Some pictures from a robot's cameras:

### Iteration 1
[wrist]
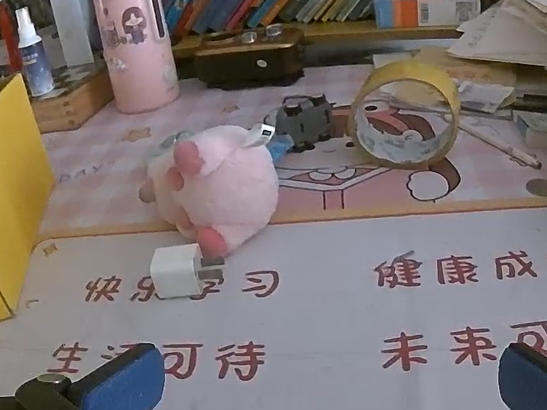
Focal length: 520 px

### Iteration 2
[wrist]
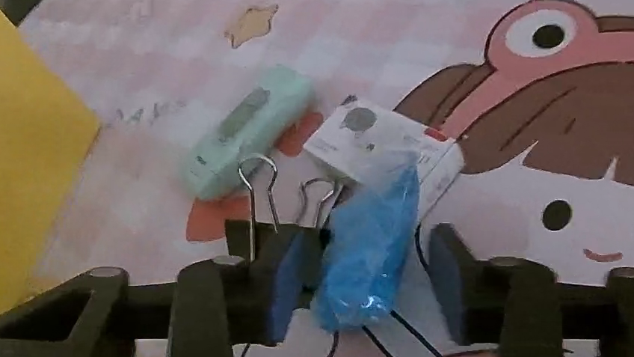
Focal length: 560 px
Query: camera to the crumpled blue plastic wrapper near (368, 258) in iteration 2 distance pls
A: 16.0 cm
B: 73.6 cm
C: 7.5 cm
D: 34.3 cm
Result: A
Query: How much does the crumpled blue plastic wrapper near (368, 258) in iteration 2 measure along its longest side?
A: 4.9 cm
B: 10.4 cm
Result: A
